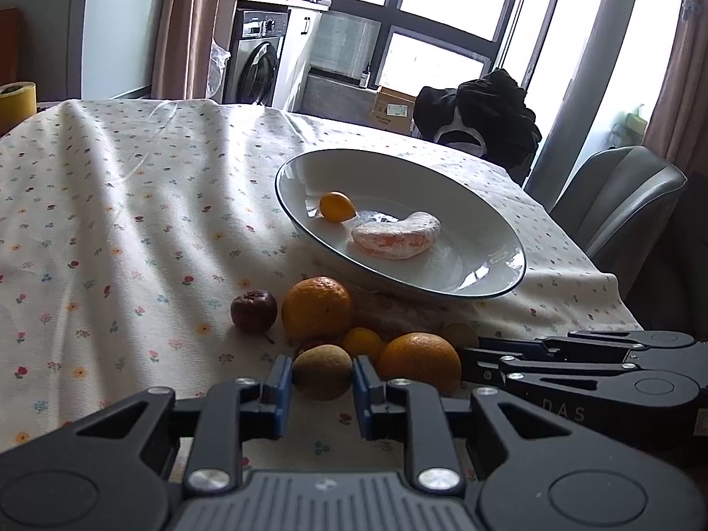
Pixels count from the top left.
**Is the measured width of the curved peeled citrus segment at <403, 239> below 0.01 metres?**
no

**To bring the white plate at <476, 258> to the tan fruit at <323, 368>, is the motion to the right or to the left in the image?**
left

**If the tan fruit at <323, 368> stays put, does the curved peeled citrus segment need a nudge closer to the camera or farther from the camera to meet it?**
closer

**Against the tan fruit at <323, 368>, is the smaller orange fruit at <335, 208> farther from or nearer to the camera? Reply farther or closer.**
farther

